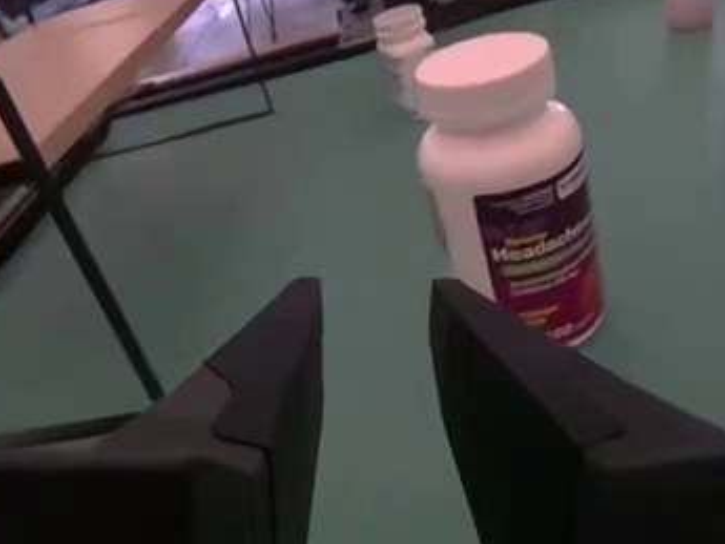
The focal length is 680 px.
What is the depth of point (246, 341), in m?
0.08
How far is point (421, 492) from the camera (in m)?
0.27
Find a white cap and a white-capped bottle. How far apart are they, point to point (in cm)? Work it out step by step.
White cap: at (488, 78), depth ≈ 24.7 cm
White-capped bottle: at (503, 145), depth ≈ 25.6 cm
Offset in the image plane ≈ 2.5 cm
Depth offset = 25.6 − 24.7 = 0.9 cm
Straight-line distance = √(offset in the image plane² + depth offset²) = √(2.5² + 0.9²) = 2.7 cm
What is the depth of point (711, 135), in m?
0.42
